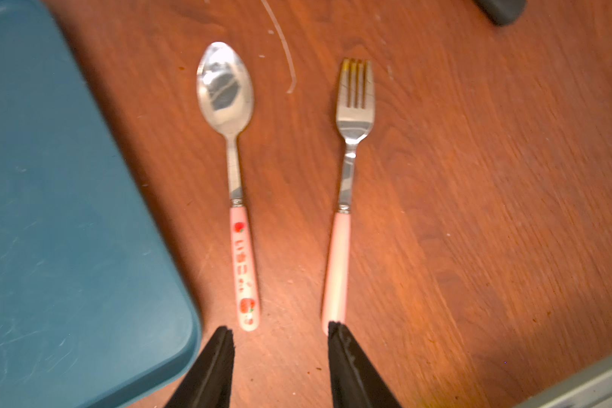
The blue tray at [68, 322] sits toward which compass direction, west or east, if this photo was taken with the camera level and looking south?
east

If the photo were rotated 360 degrees, which side would the blue tray at [68, 322] end up on, right or left?
left

